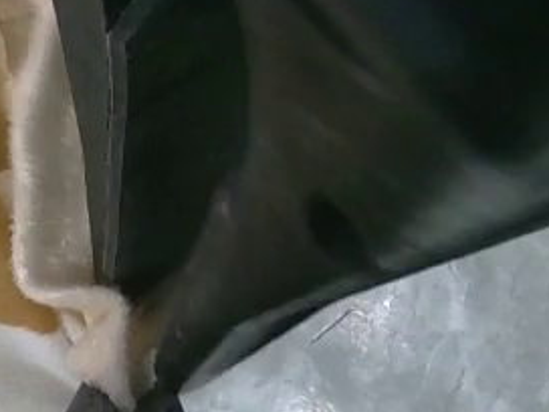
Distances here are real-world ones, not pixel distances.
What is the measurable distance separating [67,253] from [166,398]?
1.14 inches

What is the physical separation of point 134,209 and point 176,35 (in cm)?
3.2

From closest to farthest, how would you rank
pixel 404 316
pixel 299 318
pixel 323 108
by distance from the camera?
pixel 323 108
pixel 299 318
pixel 404 316

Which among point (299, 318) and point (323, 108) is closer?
point (323, 108)

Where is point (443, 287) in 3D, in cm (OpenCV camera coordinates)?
(5.2, 2.6, 25.6)

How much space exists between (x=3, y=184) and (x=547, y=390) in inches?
7.81

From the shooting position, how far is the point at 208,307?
0.101m

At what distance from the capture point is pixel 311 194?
2.58 inches

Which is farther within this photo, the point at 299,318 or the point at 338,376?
the point at 338,376

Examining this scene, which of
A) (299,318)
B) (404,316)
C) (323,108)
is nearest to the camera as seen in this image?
(323,108)

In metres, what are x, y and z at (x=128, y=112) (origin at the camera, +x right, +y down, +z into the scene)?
(-0.017, -0.011, 0.093)

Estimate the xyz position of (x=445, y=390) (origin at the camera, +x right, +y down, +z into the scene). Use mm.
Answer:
(55, 61, 261)

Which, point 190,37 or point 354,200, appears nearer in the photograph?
point 354,200

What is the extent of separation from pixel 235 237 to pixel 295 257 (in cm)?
1.2

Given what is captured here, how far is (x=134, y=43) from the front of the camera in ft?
0.278

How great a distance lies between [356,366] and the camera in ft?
0.850

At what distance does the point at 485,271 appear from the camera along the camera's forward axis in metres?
0.256

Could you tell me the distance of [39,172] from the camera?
0.125 meters

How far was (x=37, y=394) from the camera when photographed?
0.470ft

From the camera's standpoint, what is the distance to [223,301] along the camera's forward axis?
0.096 metres

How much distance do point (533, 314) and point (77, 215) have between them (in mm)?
176

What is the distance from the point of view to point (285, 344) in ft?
0.843

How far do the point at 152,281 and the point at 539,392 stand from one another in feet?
0.576
